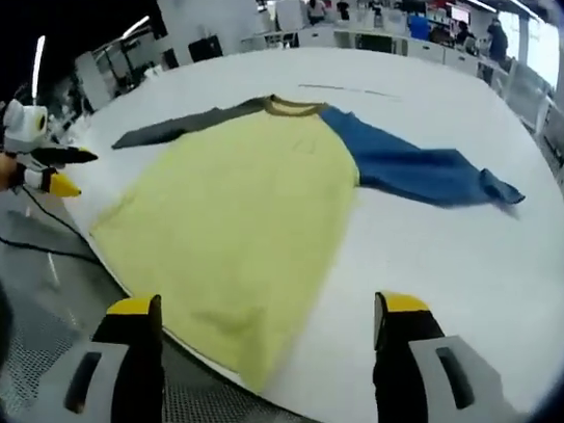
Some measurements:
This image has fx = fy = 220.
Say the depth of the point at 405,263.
Somewhere near 0.185 metres.
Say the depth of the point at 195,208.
Somewhere near 0.270 metres.
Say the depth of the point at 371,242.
Somewhere near 0.207 metres.
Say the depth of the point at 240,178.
Somewhere near 0.294 metres.
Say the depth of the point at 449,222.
Somewhere near 0.201 metres.
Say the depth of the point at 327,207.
Somewhere near 0.240 metres.
